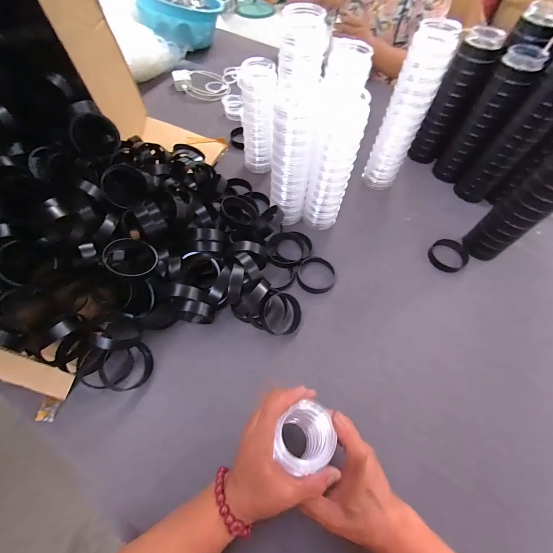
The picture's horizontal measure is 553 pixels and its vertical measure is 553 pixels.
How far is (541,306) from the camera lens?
48.6 cm

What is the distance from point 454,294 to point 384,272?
5.06 inches

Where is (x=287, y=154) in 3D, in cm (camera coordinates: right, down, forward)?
(1.8, -20.1, 46.0)

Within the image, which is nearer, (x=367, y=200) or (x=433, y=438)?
(x=433, y=438)

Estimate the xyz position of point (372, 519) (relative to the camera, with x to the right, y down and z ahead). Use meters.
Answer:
(0.098, 0.250, 0.288)

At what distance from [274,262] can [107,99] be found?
1.354ft

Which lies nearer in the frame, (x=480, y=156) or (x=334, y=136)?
(x=334, y=136)

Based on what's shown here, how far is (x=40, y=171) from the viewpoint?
1.469 ft

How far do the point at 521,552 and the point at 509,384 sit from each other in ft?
0.647

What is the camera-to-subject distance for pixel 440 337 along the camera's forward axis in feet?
1.516

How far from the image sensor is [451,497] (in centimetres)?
36.7

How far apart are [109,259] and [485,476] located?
597 mm

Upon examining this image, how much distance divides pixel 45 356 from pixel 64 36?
0.456 meters

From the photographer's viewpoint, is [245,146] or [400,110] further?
[245,146]

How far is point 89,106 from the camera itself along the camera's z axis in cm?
46.3

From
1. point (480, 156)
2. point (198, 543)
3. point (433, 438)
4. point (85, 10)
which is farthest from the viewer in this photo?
point (480, 156)

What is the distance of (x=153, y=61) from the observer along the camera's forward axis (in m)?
0.767

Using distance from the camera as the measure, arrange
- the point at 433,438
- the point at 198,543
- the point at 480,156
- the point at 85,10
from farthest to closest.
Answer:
the point at 480,156, the point at 85,10, the point at 433,438, the point at 198,543

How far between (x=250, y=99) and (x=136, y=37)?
1.715 ft

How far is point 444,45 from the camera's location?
435mm

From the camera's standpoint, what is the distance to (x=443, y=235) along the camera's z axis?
58.2cm

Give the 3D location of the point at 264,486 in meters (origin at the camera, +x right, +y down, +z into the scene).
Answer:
(-0.012, 0.206, 0.272)

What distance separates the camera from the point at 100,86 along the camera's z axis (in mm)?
476
